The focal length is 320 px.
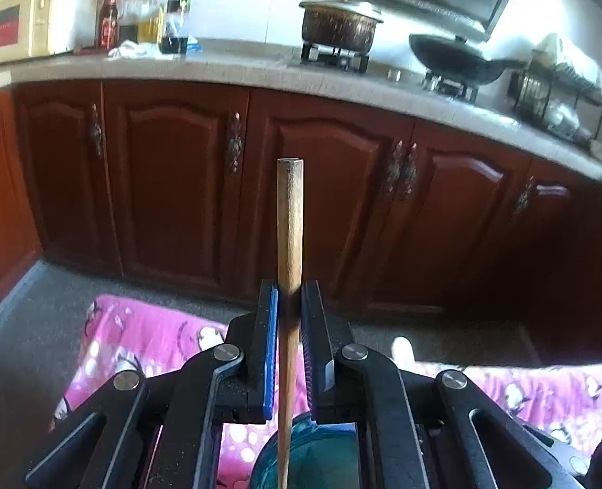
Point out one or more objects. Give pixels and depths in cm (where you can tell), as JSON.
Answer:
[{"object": "grey counter", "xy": [197, 68], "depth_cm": 61.6}, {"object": "dish rack", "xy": [558, 97]}, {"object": "pot", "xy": [341, 21], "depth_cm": 69.5}, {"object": "pink cloth", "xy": [134, 344], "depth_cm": 31.1}, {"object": "wok", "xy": [453, 58], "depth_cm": 73.8}, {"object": "wooden chopstick", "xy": [289, 228], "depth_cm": 12.3}]

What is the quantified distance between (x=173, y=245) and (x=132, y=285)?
0.29 meters

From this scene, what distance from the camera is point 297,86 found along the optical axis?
0.64 metres

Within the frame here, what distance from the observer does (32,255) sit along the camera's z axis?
89.9 cm

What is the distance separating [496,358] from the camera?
40.94 inches

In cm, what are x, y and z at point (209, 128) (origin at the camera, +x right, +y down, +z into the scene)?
(-21.8, -27.3, 71.2)

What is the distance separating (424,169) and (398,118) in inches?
5.95

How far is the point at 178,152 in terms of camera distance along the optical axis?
0.75 m

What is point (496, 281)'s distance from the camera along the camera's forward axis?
3.222 feet

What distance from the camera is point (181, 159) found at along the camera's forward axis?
757mm

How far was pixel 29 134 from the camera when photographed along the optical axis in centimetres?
68.9

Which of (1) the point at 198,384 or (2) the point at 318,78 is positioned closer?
(1) the point at 198,384

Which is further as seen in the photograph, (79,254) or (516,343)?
(516,343)

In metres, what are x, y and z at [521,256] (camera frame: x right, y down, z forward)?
(0.751, 0.059, 0.919)

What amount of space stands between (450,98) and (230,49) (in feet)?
2.51

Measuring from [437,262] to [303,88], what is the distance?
0.64 meters

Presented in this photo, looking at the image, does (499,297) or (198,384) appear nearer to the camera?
(198,384)

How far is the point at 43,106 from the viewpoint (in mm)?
646
